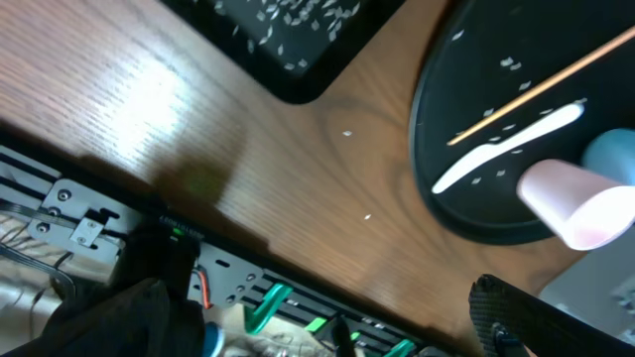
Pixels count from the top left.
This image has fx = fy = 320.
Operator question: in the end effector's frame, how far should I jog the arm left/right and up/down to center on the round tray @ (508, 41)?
0.173m to the right, 0.057m up
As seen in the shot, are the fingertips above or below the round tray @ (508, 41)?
below
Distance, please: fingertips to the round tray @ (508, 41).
roughly 0.308m
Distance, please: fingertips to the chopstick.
roughly 0.403m
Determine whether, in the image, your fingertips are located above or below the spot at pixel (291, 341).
above
